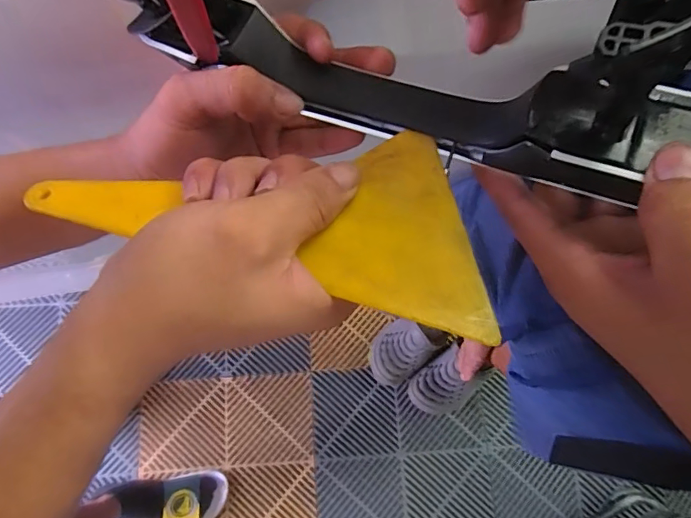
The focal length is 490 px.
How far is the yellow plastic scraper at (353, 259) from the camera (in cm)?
22.5
